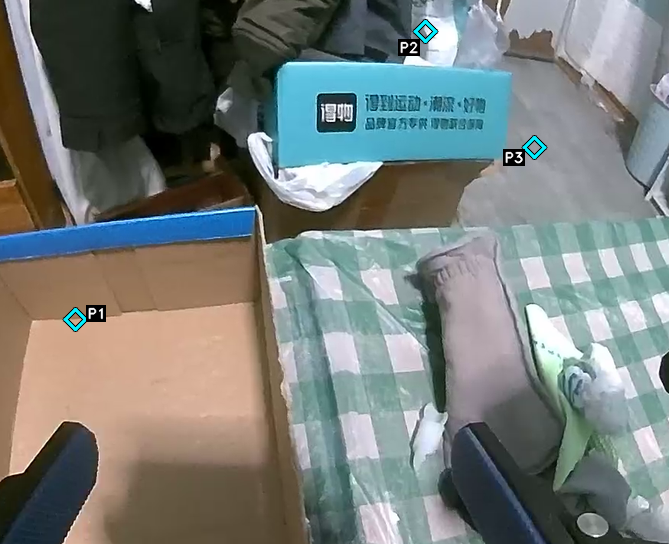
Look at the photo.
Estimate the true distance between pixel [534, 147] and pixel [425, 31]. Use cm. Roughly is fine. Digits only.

85

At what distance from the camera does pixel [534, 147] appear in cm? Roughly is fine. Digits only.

129

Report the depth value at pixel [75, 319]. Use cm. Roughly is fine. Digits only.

37

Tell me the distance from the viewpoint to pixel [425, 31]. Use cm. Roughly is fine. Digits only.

58

